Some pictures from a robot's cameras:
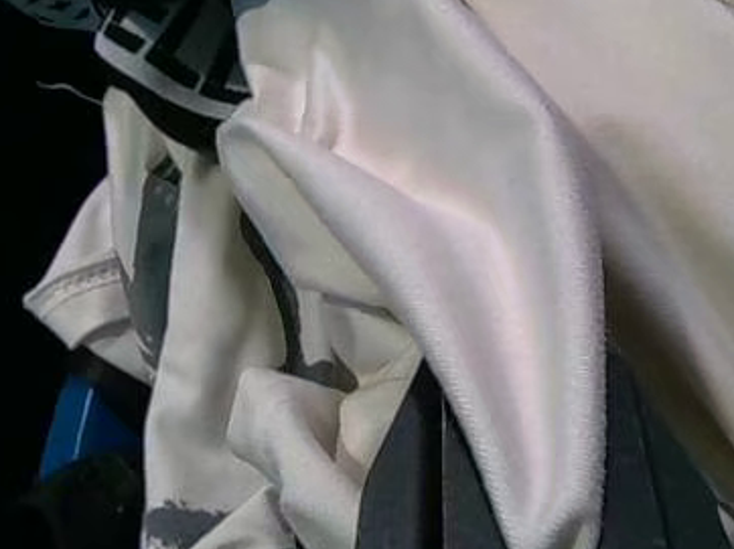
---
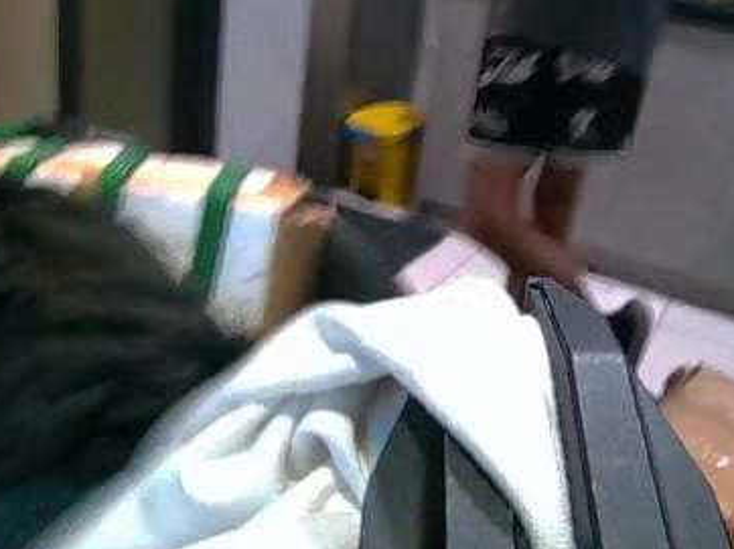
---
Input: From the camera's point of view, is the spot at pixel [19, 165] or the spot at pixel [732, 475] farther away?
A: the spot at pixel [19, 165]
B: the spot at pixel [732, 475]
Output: B: the spot at pixel [732, 475]
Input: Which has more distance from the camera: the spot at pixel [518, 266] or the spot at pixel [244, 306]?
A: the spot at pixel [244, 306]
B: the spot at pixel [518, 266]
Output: B: the spot at pixel [518, 266]
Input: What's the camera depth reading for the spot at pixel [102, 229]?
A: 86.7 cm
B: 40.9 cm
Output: B: 40.9 cm
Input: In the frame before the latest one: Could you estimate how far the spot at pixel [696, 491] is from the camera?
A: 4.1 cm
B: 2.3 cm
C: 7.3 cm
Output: C: 7.3 cm
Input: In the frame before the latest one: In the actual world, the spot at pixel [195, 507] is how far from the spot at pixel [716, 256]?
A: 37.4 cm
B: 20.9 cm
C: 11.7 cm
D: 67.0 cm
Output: C: 11.7 cm
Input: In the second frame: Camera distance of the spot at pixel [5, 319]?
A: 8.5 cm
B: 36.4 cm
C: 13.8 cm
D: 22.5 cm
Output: B: 36.4 cm
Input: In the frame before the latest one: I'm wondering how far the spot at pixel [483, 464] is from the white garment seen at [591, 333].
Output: 1.6 cm
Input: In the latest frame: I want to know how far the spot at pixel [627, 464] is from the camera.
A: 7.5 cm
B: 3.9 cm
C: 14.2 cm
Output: A: 7.5 cm
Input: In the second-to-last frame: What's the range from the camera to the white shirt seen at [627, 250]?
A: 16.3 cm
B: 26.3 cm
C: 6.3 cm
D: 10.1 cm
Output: D: 10.1 cm
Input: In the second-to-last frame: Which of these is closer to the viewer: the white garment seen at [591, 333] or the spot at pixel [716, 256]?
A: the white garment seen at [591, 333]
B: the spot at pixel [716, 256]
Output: A: the white garment seen at [591, 333]
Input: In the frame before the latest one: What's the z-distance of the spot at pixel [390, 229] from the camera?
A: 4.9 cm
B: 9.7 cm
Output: B: 9.7 cm
